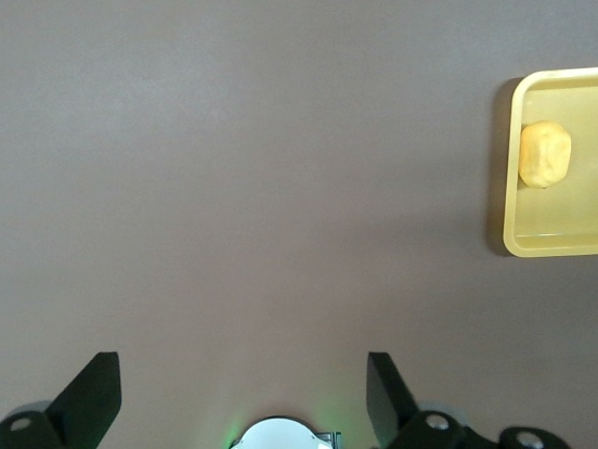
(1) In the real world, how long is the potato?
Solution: It comes to about 9.2 cm.
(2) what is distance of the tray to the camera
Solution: 61.8 cm.
